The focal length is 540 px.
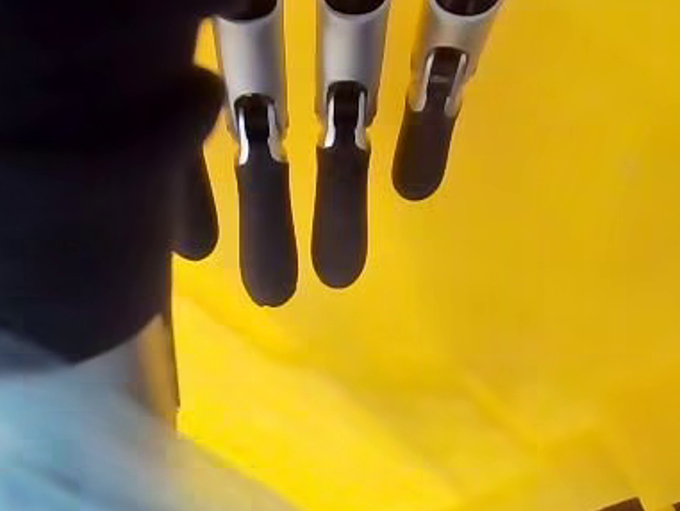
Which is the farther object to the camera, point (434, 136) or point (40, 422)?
point (434, 136)

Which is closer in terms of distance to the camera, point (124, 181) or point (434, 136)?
point (124, 181)

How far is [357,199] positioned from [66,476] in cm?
9.7

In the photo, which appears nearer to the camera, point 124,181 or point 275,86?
point 124,181

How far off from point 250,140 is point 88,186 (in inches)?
2.95

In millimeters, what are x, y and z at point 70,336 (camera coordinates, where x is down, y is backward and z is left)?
(9, -61, 31)

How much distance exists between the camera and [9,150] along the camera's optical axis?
0.048 metres

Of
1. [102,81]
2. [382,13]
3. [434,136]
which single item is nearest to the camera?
[102,81]

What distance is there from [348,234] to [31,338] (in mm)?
102

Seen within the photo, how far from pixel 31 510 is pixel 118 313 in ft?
0.083

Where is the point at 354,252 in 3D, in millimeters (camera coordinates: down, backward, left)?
(-1, -162, -3)

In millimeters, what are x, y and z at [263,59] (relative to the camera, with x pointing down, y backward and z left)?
(-42, -113, 17)

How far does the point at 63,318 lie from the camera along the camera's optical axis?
59 millimetres

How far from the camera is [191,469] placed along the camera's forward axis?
78 mm

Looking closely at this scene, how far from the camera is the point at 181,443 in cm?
7.8

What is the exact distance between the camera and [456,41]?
0.384 feet

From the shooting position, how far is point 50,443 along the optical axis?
0.063m

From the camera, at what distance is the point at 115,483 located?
68 millimetres

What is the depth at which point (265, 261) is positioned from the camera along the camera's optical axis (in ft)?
0.503

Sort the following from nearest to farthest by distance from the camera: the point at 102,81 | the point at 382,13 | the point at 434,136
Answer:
the point at 102,81 → the point at 382,13 → the point at 434,136

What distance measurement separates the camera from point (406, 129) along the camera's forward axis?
14.2cm

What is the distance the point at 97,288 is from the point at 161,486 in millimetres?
31
